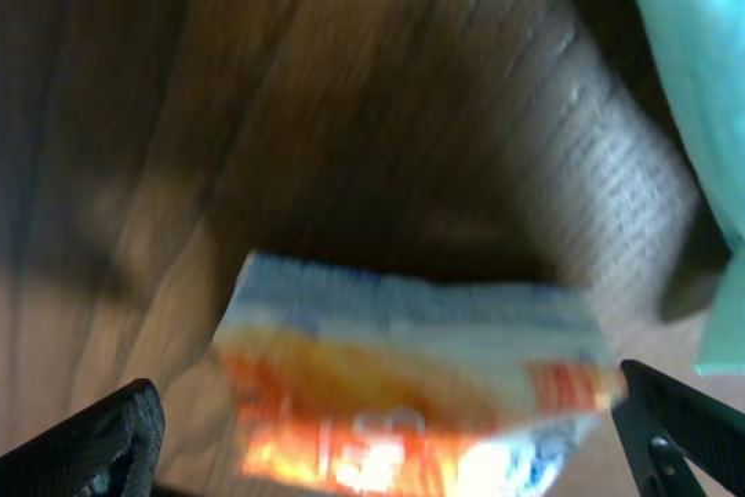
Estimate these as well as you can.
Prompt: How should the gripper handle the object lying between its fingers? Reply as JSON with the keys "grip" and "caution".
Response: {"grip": "close the fingers gently on its two opposite ends", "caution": "avoid squeezing hard, as it could crumple or burst"}

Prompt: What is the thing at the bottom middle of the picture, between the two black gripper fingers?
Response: a shiny orange and silver packet

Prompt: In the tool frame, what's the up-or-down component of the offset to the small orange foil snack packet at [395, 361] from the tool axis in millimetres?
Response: 17 millimetres up

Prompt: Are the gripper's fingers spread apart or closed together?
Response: The gripper's fingers are spread wide apart.

